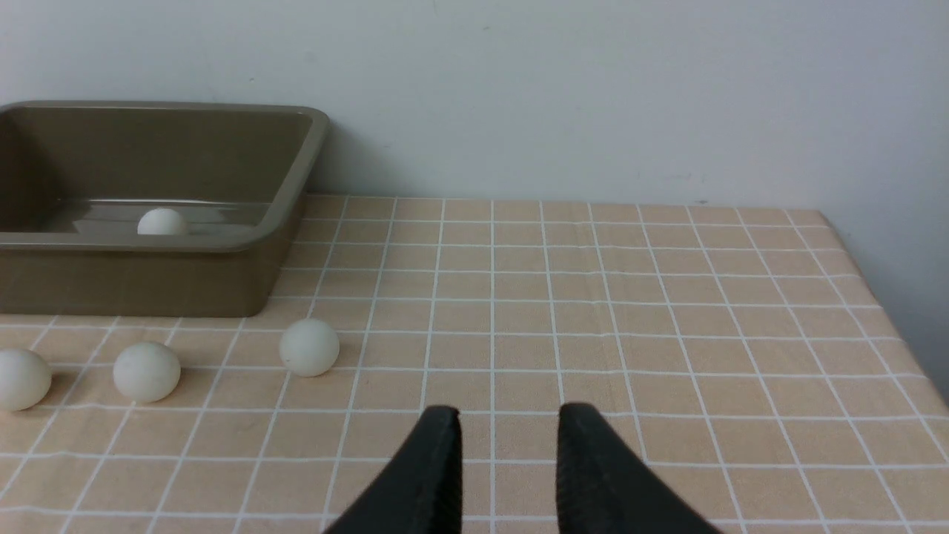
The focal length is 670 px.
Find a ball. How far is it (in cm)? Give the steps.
Position in the image: (308, 340)
Edge pixels: (279, 347), (339, 347)
Apparent span = 339 - 279 = 60 px
Actual span ≈ 3.9 cm
Distance from the camera = focal length · actual span / apparent span = 670 · 3.9 / 60 = 43.5 cm
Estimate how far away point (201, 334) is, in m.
0.51
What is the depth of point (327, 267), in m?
0.58
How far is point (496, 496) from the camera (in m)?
0.41
